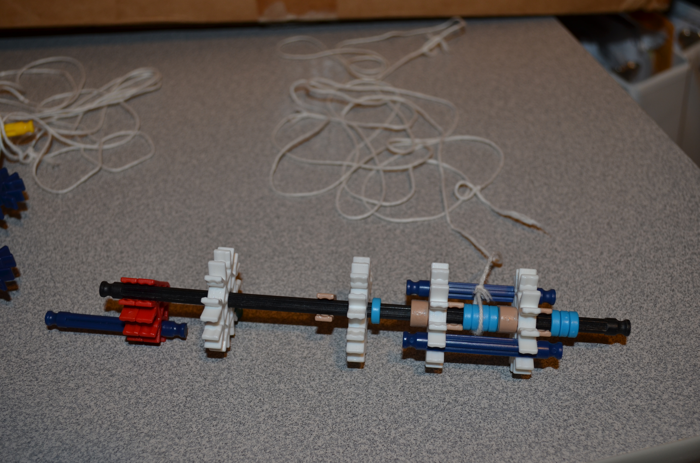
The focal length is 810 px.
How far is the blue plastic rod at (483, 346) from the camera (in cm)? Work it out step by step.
Opposite edges: (402, 339), (562, 350)
True size ~ 5.5 cm
Size in the image = sqrt((562 - 402)**2 + (350 - 339)**2) = 160 px
Distance from the camera = focal length * true size / size in the image = 810 * 5.5 / 160 = 27.8 cm
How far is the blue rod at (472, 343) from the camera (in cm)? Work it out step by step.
Opposite edges: (402, 339), (562, 350)
True size ~ 5.5 cm
Size in the image = sqrt((562 - 402)**2 + (350 - 339)**2) = 160 px
Distance from the camera = focal length * true size / size in the image = 810 * 5.5 / 160 = 27.8 cm
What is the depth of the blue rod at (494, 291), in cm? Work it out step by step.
Opposite edges: (406, 287), (555, 296)
True size ~ 5.5 cm
Size in the image = sqrt((555 - 406)**2 + (296 - 287)**2) = 149 px
Distance from the camera = focal length * true size / size in the image = 810 * 5.5 / 149 = 29.9 cm
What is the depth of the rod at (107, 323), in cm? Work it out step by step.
Opposite edges: (44, 317), (187, 330)
True size ~ 5.5 cm
Size in the image = sqrt((187 - 44)**2 + (330 - 317)**2) = 144 px
Distance from the camera = focal length * true size / size in the image = 810 * 5.5 / 144 = 30.9 cm
